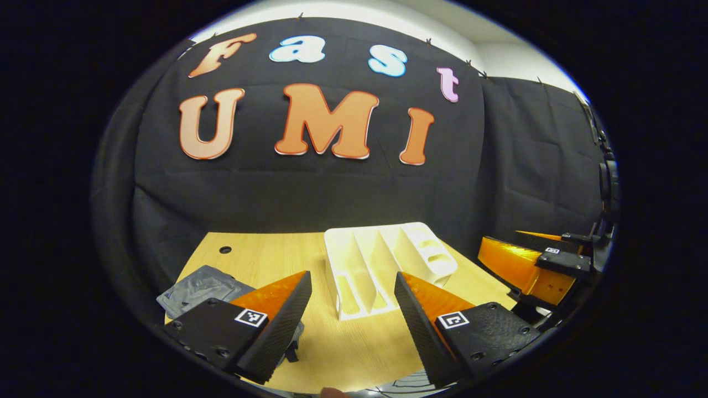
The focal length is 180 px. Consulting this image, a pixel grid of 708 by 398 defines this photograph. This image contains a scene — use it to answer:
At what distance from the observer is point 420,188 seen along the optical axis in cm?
83.4

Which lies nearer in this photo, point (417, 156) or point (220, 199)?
point (220, 199)

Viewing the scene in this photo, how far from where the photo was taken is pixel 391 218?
2.787ft

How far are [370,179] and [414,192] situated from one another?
0.253 meters

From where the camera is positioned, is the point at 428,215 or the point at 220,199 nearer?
the point at 220,199

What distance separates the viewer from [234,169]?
0.580 metres

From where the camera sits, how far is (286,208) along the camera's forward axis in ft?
2.289

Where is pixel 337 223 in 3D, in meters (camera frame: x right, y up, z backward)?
(-0.065, -0.107, -0.784)

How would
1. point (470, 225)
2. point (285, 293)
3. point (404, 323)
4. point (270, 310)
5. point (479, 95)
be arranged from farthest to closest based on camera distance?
point (470, 225)
point (479, 95)
point (404, 323)
point (285, 293)
point (270, 310)

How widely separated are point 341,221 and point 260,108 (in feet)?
2.103

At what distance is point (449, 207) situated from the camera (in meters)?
0.949

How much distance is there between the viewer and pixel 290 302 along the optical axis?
0.292 ft

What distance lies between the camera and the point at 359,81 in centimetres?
55.5

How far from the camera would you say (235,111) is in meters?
0.479

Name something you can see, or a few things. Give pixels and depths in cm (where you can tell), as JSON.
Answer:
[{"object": "white bookshelf", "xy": [381, 265]}, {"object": "wooden table", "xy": [260, 257], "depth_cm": 53.7}, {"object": "grey schoolbag", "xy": [202, 284]}]

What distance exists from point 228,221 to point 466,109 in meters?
1.424

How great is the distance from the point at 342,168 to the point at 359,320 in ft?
1.964

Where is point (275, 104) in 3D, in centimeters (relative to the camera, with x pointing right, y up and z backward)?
(-28.8, 41.8, -52.3)
